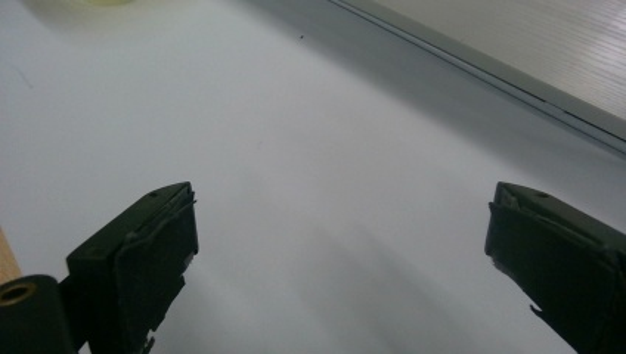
depth from camera for point column 174, row 337
Give it in centimeters. Roughly is fine. Somewhere near 13 cm.
depth from camera for point column 487, row 174
Give it in centimeters. Roughly is fine. Somewhere near 16 cm.
depth from camera for the bare table seen at column 296, row 133
Give it in centimeters. Roughly is fine. Somewhere near 18 cm.
depth from camera for point column 504, row 266
Give it in centimeters. Roughly is fine. Somewhere near 9 cm.
